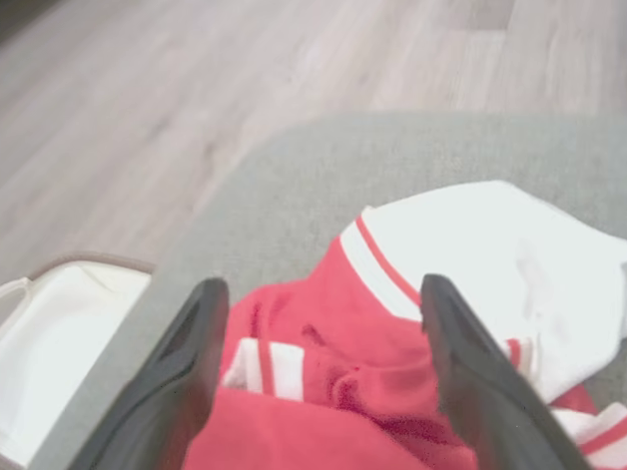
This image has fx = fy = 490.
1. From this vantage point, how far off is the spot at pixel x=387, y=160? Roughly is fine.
29 cm.
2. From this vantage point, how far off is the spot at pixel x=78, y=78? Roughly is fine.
131 cm.
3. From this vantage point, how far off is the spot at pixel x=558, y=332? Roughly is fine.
15 cm.
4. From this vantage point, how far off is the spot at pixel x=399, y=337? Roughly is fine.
14 cm.
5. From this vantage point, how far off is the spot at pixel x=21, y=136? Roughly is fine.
117 cm.
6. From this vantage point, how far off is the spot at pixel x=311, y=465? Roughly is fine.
11 cm.
